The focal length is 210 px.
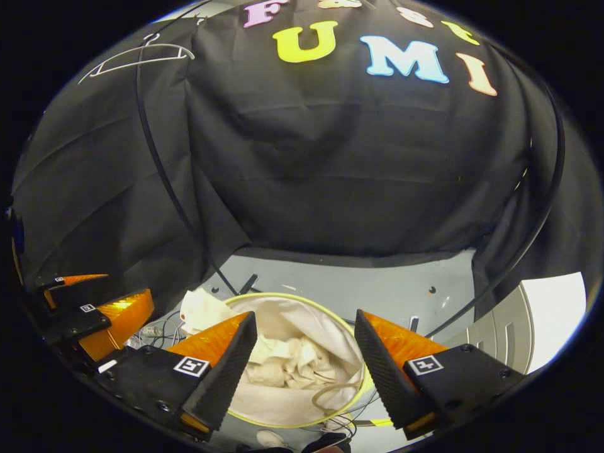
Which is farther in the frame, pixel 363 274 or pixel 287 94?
pixel 363 274

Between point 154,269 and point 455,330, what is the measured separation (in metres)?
1.343

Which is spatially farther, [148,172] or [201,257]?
[201,257]

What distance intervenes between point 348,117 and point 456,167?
19.97 inches

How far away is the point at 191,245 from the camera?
885 mm

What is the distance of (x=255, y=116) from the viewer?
26.49 inches

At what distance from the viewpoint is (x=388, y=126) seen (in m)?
0.612

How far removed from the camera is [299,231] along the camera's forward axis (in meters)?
0.987

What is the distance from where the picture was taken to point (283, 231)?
1.005 meters

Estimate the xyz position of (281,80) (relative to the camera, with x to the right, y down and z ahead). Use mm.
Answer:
(-81, -631, 568)

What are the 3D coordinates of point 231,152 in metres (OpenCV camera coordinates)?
(-0.303, -0.363, 0.776)

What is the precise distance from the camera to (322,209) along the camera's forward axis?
0.882 m

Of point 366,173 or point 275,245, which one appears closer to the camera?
point 366,173

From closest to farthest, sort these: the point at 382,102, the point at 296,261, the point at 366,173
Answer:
the point at 382,102
the point at 366,173
the point at 296,261

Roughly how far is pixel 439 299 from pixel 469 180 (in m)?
0.634

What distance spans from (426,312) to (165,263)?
1.213m

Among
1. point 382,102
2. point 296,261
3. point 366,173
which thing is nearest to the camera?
point 382,102

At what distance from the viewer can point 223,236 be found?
1.003m

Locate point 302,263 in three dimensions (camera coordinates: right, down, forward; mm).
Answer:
(1, 211, 999)

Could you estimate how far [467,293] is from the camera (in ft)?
2.236

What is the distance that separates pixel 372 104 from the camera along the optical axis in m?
0.571

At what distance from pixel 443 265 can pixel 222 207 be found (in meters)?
1.191

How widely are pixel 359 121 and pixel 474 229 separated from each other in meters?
0.850
